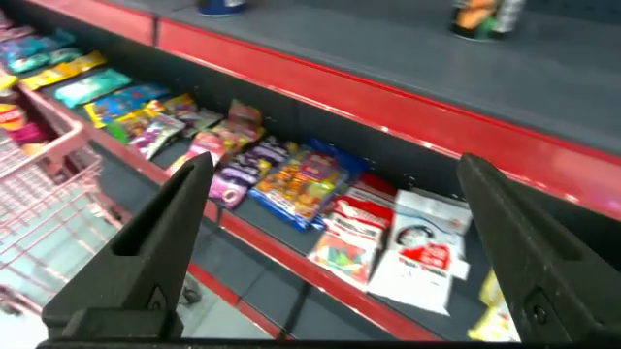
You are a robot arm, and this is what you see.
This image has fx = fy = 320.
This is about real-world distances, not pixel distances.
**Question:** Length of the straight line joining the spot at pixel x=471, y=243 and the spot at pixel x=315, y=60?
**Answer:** About 53.1 cm

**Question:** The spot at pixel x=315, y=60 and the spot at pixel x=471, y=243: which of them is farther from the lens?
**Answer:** The spot at pixel x=471, y=243

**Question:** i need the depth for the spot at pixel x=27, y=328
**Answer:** About 104.1 cm

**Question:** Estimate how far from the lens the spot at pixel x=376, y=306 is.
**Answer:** About 56.4 cm

